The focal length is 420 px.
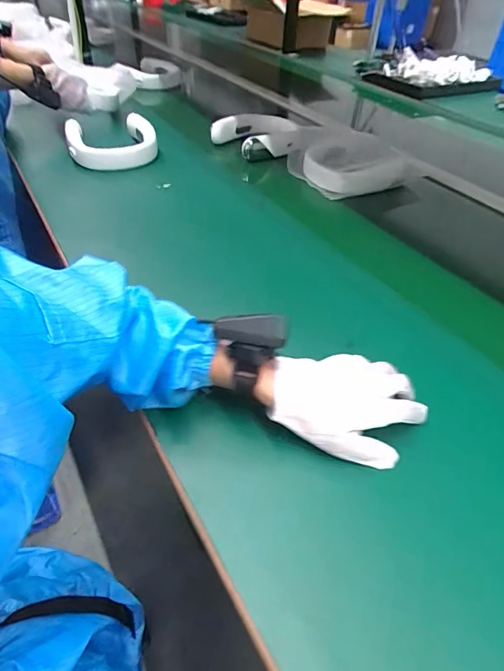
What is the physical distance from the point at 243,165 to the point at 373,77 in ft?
2.048

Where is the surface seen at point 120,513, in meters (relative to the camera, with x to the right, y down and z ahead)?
(-0.333, 0.448, 1.048)

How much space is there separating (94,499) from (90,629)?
686 millimetres

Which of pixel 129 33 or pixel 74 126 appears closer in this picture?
pixel 74 126

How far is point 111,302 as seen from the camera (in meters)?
0.340

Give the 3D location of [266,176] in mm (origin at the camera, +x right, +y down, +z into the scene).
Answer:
(30, -334, 875)

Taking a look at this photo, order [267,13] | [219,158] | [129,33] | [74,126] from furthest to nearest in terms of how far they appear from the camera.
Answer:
[129,33] > [267,13] > [219,158] > [74,126]

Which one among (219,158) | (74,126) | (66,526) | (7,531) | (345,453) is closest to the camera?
(7,531)

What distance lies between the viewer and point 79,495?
1.054 metres

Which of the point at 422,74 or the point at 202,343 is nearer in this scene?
the point at 202,343

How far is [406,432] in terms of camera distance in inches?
21.61

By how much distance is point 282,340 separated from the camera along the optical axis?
371mm

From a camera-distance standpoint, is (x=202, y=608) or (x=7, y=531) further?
(x=202, y=608)

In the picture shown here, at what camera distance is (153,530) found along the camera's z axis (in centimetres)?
102.3

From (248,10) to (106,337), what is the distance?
1.506 m

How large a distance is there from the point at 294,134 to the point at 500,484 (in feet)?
2.487

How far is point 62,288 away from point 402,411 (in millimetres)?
327

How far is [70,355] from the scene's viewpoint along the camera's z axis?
280 millimetres

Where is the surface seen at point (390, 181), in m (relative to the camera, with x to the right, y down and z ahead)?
(0.275, -0.307, 0.824)

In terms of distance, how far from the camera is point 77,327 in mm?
294

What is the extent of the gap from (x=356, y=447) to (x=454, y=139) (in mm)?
1190

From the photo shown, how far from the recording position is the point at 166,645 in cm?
84.6

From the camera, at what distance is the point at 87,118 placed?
82.4 cm
